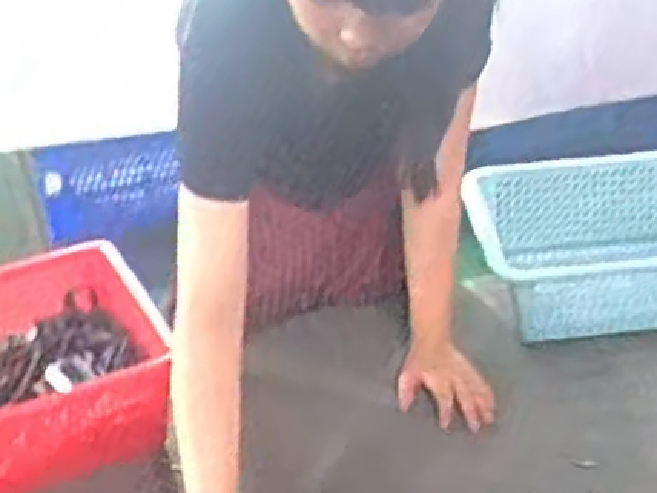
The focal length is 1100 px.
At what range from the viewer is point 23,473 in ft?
3.754

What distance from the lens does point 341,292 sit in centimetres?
142.8

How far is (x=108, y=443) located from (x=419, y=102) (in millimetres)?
532

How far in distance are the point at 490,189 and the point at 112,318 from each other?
0.512 m

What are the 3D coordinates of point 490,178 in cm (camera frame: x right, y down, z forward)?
(21.3, -8.9, 144.1)

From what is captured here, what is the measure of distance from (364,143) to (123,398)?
48.1 centimetres

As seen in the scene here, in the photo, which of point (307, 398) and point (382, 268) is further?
point (382, 268)

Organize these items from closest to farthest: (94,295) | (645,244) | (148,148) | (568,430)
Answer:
(568,430)
(94,295)
(645,244)
(148,148)

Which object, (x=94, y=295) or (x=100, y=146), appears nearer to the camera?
(x=94, y=295)

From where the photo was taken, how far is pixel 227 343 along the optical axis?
106.6 centimetres

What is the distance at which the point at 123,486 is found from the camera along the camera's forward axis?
1145 millimetres

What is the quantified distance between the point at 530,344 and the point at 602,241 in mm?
256

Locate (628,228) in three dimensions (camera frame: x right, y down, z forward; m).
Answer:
(0.411, -0.025, 1.489)

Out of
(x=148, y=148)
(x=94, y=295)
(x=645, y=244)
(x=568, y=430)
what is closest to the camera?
(x=568, y=430)

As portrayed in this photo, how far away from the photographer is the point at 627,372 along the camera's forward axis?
4.237 feet

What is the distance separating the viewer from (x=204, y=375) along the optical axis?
1044 mm

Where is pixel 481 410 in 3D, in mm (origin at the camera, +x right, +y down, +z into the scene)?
(167, 179, 1197)

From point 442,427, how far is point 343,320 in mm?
232

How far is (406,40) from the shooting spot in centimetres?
91.9

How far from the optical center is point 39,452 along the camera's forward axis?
3.767ft

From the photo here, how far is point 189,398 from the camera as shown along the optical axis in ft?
3.401

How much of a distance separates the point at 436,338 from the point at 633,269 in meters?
0.237

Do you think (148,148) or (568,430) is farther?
(148,148)
